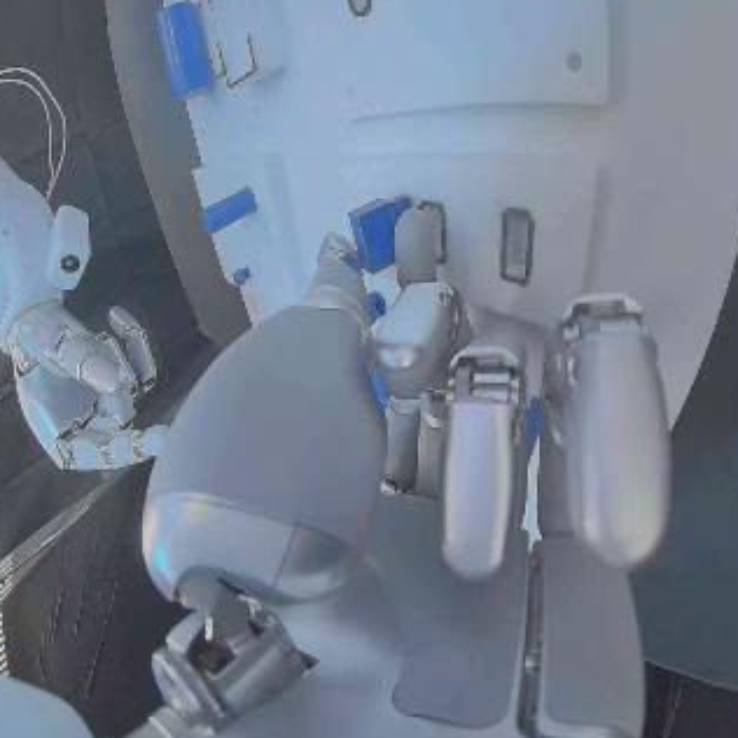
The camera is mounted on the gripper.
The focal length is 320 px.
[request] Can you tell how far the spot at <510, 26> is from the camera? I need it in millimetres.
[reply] 65 mm
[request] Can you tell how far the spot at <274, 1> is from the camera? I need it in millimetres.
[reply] 112 mm
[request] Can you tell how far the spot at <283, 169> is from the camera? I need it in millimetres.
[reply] 182 mm
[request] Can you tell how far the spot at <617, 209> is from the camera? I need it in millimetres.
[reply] 78 mm
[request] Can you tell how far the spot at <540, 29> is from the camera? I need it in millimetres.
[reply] 60 mm
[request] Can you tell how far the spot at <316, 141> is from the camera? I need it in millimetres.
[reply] 151 mm
